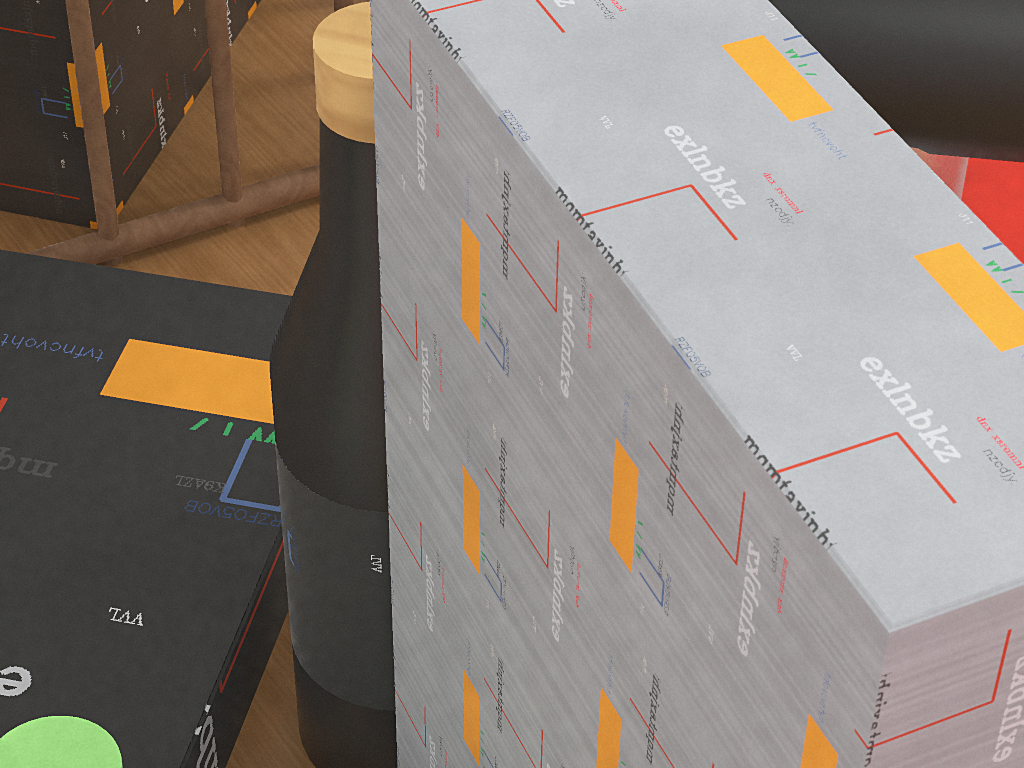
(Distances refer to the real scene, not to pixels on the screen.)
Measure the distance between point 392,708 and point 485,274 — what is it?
0.21 metres

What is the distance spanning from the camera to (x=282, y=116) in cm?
86.3

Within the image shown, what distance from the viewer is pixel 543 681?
45.7cm

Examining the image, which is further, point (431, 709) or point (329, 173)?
point (431, 709)

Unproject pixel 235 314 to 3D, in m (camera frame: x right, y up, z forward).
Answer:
(-0.088, 0.022, 0.726)

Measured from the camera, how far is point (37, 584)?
64.0 cm

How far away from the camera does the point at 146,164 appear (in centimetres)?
83.4

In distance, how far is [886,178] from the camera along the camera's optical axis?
37.8cm

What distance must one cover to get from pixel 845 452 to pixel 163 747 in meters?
0.32

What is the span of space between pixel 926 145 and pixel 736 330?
1.021ft

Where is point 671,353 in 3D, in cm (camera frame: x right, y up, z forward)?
(2.4, 0.5, 34.8)

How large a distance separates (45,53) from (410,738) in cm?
30.3

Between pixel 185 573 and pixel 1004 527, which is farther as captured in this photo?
pixel 185 573

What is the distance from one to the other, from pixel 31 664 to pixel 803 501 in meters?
0.35

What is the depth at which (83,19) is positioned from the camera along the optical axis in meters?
0.73

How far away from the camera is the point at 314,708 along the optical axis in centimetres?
61.7

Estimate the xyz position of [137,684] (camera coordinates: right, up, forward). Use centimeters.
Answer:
(-10.1, -8.1, 61.4)

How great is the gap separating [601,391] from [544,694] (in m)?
0.10

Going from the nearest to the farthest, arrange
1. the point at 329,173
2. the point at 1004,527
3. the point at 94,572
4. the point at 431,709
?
the point at 1004,527
the point at 329,173
the point at 431,709
the point at 94,572

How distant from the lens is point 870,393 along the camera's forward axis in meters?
0.34

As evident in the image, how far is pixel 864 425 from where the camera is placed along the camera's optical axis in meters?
0.33

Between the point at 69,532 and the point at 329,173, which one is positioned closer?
the point at 329,173

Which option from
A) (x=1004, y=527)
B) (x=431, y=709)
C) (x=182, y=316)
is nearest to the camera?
(x=1004, y=527)
